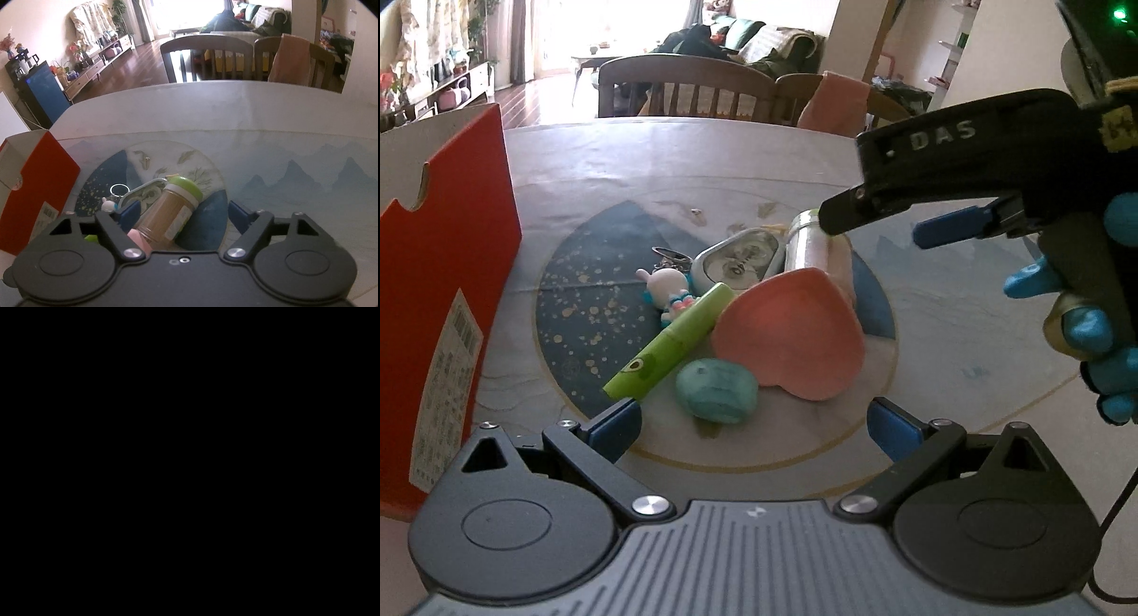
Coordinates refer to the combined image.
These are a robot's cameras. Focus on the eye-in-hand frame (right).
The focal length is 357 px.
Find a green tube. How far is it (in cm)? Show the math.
Pixel: (669, 342)
Endpoints: (661, 332), (684, 357)
Size in the image = √((684 − 661)² + (357 − 332)²) = 34 px
True size ≈ 1.7 cm
Depth = focal length × true size / size in the image = 357 × 1.7 / 34 = 17.8 cm
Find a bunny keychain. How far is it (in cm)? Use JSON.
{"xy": [667, 289], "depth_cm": 19.5}
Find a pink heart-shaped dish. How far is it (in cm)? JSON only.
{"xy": [793, 332], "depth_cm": 16.8}
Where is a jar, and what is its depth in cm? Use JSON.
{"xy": [816, 247], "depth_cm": 21.2}
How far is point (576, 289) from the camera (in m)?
0.202
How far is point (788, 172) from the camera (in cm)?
36.4
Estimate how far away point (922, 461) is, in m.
0.074
